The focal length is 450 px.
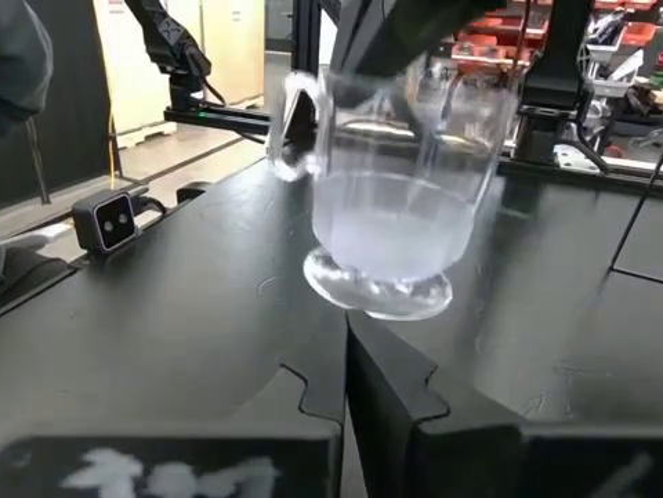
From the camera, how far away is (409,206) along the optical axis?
0.589 feet

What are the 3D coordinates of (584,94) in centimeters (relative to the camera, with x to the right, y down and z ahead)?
(32.4, -19.8, 59.9)

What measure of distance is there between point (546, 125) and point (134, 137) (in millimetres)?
2831

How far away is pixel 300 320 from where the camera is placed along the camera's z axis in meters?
0.336

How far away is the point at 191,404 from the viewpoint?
0.258m

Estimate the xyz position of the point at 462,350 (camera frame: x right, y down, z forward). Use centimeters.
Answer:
(9.0, 7.1, 32.0)

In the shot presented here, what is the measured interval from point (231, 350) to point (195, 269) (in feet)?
0.353

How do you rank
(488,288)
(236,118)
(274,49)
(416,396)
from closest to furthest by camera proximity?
1. (416,396)
2. (488,288)
3. (236,118)
4. (274,49)

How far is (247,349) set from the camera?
304mm

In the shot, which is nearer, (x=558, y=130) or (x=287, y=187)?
(x=287, y=187)

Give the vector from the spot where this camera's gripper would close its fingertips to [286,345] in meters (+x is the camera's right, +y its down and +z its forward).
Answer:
(-0.035, 0.048, 0.202)

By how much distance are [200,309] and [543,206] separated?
16.60 inches

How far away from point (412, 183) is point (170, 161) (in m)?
2.983

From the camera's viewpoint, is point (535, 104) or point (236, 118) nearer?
point (535, 104)

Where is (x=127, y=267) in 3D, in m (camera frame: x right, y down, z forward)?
(-0.174, 0.016, 0.372)

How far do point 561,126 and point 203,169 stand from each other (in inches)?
98.52

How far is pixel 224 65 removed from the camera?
3345 millimetres

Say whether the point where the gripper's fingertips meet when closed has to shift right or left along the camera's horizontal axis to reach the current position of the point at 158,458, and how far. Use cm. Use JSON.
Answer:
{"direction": "left", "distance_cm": 1.6}

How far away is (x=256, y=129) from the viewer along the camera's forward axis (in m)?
0.762

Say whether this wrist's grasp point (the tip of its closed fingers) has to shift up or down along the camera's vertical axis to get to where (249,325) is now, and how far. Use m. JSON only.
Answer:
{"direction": "down", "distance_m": 0.037}

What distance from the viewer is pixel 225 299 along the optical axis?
1.143ft

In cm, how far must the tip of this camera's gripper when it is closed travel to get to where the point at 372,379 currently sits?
3.4

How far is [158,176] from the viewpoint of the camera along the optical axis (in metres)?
2.649

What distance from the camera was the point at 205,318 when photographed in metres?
0.326

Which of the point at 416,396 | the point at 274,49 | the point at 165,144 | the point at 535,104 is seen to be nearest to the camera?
the point at 416,396

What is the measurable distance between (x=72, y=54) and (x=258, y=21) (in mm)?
1629
